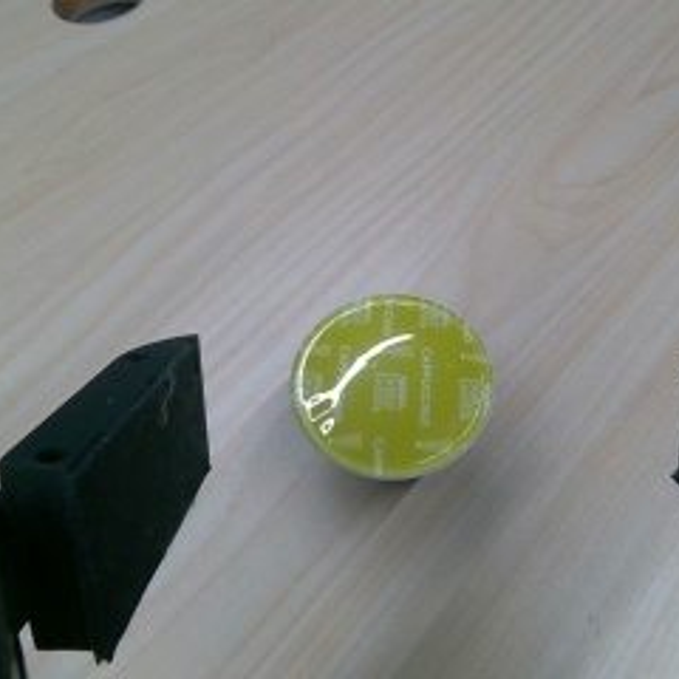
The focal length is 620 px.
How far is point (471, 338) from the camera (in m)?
0.163
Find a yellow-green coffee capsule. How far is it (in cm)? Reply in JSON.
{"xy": [391, 374], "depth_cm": 15.9}
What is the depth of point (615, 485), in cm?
18.3
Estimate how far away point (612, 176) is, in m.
0.247
